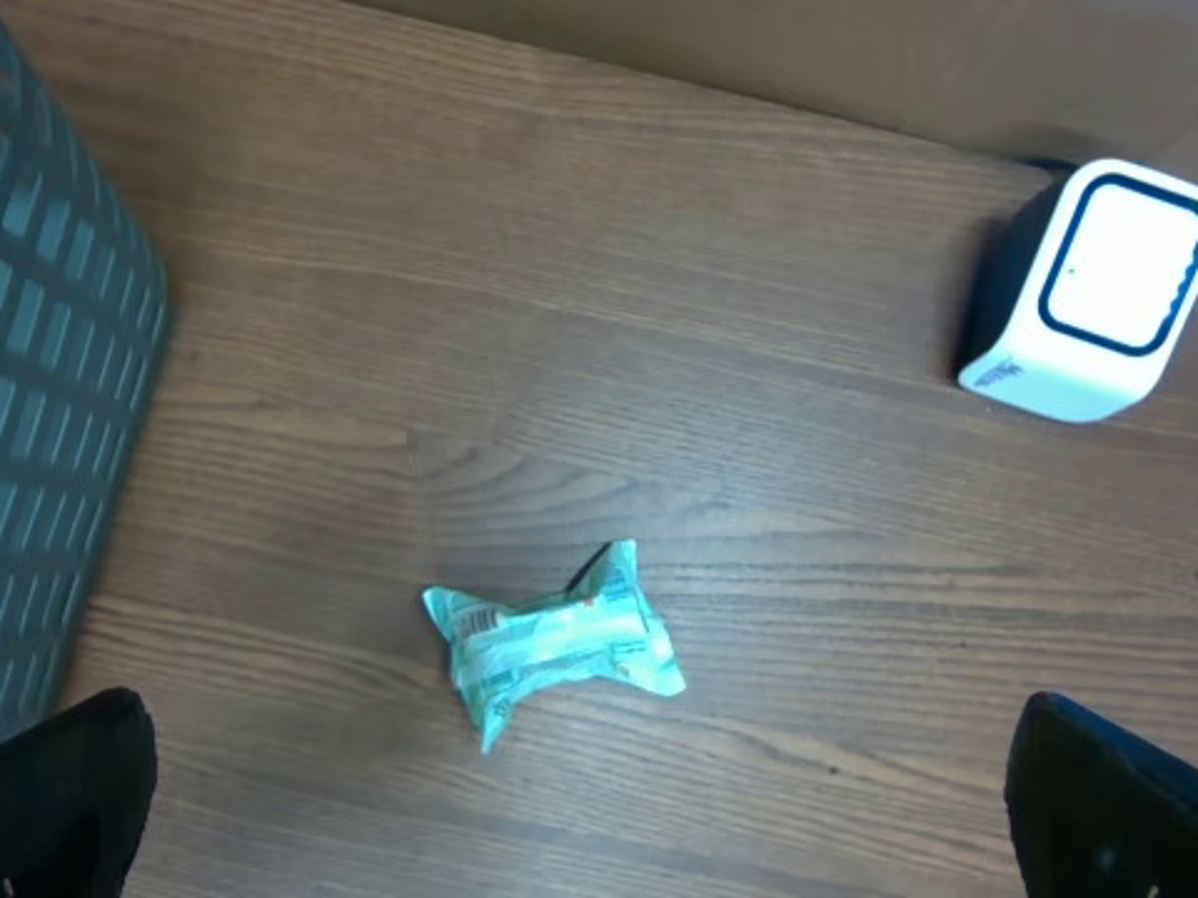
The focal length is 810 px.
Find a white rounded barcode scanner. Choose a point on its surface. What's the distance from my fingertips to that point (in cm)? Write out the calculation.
Where the fingertips would meet: pixel (563, 739), depth ≈ 9.5 cm
White rounded barcode scanner: pixel (1091, 283), depth ≈ 42.5 cm
Ahead = object depth - fingertip depth = 42.5 - 9.5 = 33.0 cm
Right of the fingertips ≈ 27.6 cm
Down from the fingertips ≈ -12.3 cm
Distance = √(ahead² + right² + down²) = √(33.0² + 27.6² + (-12.3)²) = 44.7 cm
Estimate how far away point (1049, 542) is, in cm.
47.9
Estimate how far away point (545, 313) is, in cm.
47.7
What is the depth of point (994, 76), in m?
0.449
